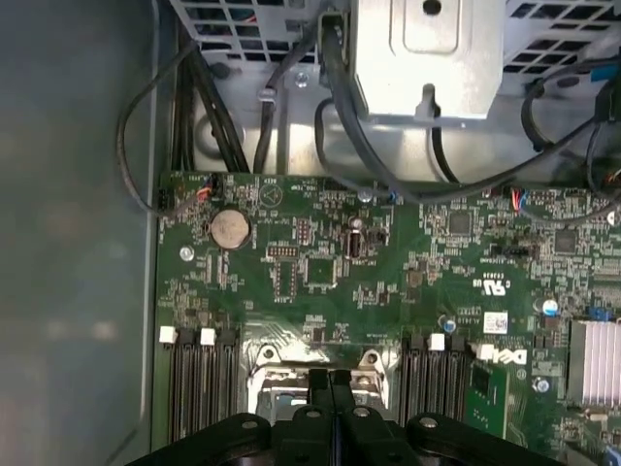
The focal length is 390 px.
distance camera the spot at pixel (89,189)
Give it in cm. The depth is 15 centimeters.
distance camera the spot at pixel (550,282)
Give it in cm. The depth is 21 centimeters.
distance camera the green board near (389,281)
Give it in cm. The depth is 21 centimeters.
